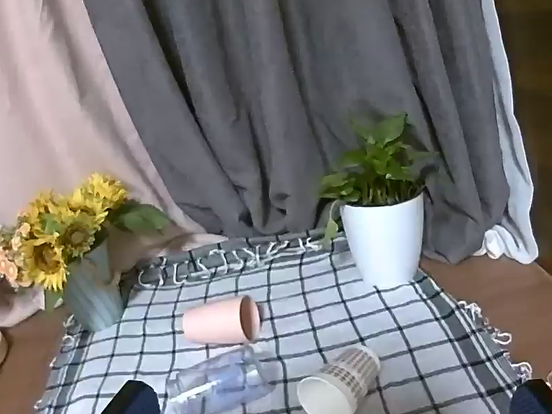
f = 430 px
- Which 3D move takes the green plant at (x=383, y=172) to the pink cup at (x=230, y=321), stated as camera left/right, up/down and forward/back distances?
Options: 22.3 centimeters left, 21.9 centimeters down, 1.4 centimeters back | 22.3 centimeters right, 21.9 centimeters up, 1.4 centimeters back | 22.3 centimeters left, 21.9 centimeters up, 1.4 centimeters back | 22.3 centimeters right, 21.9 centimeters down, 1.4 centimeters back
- 22.3 centimeters left, 21.9 centimeters down, 1.4 centimeters back
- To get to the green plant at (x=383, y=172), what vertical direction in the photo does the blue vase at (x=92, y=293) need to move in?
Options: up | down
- up
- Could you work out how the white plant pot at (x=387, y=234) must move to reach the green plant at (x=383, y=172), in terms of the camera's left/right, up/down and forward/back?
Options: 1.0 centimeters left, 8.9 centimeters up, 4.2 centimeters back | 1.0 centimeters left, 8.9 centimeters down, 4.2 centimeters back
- 1.0 centimeters left, 8.9 centimeters up, 4.2 centimeters back
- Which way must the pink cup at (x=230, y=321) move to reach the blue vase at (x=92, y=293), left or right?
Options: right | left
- left
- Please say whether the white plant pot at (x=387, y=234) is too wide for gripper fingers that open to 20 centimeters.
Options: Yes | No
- No
